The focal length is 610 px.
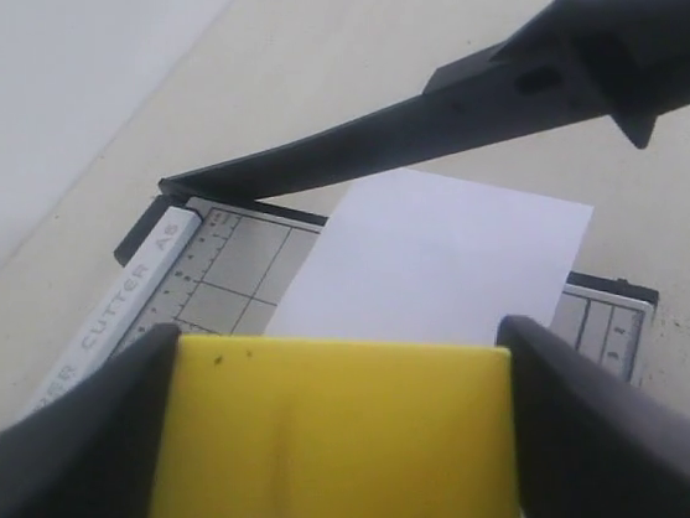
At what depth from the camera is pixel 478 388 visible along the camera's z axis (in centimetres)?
10.7

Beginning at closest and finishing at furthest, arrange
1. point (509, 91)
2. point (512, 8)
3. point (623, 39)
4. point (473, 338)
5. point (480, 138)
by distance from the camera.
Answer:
point (623, 39), point (509, 91), point (480, 138), point (473, 338), point (512, 8)

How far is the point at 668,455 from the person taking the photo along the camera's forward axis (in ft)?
0.248

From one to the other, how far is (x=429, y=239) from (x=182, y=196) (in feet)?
0.454

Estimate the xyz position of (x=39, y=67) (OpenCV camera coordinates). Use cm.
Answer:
(-18.9, -11.8, 37.2)

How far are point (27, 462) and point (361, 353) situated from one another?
0.050m

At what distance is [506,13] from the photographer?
15.28 inches

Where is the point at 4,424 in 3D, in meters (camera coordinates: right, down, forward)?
(-0.173, 0.083, 0.316)

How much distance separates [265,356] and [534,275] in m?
0.158

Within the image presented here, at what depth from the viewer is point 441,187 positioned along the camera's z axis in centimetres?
27.7

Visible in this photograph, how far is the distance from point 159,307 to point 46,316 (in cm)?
11.1

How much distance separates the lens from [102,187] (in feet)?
1.324

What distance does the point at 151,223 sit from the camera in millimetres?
310

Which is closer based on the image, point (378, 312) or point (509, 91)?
point (509, 91)

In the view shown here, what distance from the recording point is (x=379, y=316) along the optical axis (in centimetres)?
24.8

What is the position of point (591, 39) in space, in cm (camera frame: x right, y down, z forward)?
(6.0, -5.4, 14.8)

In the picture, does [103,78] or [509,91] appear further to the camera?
[103,78]

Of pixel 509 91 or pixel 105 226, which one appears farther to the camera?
pixel 105 226

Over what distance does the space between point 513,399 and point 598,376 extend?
0.017m

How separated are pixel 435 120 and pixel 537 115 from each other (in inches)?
1.33

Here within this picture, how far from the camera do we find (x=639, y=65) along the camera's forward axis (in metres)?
0.148

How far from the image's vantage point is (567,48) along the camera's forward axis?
6.00 inches

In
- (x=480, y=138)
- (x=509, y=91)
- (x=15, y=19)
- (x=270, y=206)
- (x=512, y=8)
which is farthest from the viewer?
(x=512, y=8)
